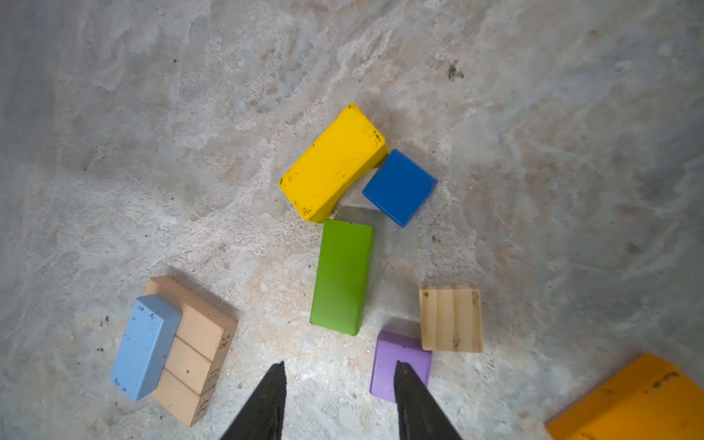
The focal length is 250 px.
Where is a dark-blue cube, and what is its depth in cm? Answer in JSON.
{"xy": [399, 187], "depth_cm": 13.5}
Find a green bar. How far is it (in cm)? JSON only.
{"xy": [345, 248], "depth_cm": 14.3}
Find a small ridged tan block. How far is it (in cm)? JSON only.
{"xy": [451, 307], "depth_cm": 12.8}
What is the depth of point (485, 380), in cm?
13.5
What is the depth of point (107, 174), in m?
0.222
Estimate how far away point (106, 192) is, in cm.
22.2
